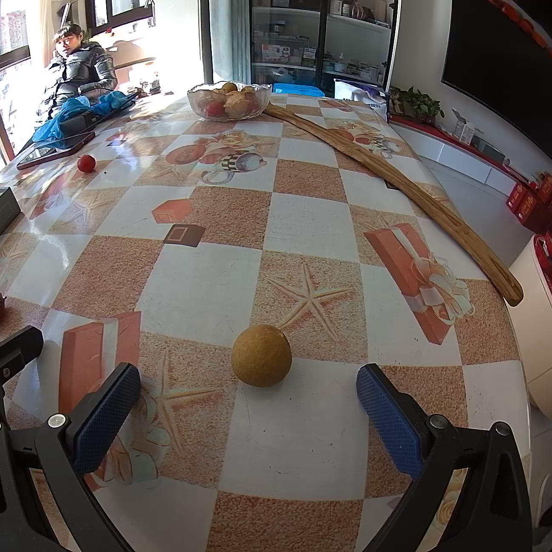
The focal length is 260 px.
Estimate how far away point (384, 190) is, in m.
0.208
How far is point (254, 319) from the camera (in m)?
0.131
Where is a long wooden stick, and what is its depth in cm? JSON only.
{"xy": [449, 221], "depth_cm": 16.6}
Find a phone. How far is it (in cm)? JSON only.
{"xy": [48, 150], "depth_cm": 30.8}
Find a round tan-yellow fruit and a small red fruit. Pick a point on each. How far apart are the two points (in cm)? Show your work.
Round tan-yellow fruit: pixel (260, 353), depth ≈ 9.7 cm
Small red fruit: pixel (85, 163), depth ≈ 22.7 cm
Gap in the image plane ≈ 24.8 cm
Depth gap = 22.7 − 9.7 = 13.0 cm
Distance = √(gap in the image plane² + depth gap²) = √(24.8² + 13.0²) = 28.0 cm
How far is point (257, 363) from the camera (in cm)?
9.7
